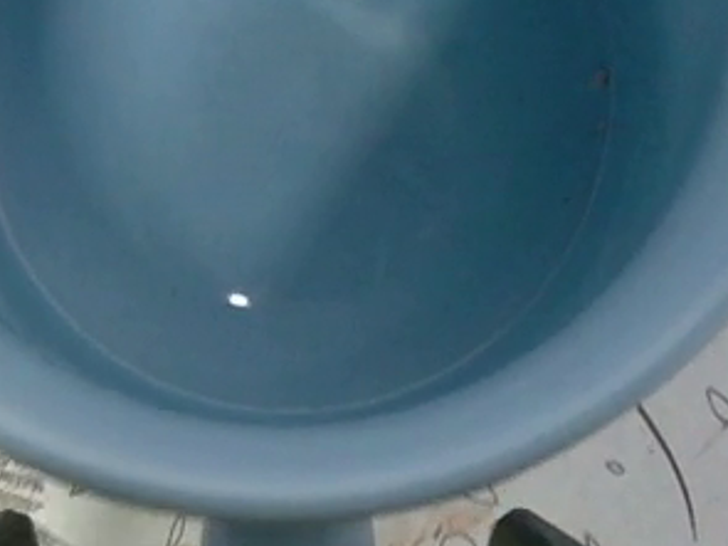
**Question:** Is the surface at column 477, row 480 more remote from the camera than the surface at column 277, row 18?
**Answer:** No.

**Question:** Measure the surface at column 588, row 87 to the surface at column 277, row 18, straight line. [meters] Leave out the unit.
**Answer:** 0.039

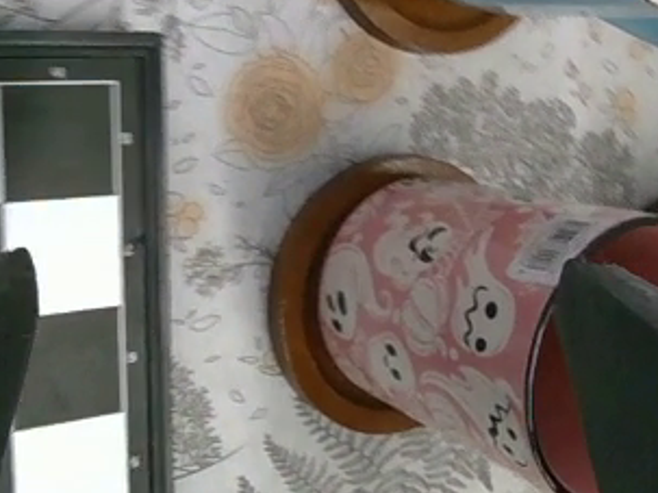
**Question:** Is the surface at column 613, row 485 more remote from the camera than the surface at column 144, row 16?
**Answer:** No.

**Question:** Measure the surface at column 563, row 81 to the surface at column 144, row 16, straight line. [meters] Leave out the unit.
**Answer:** 0.192

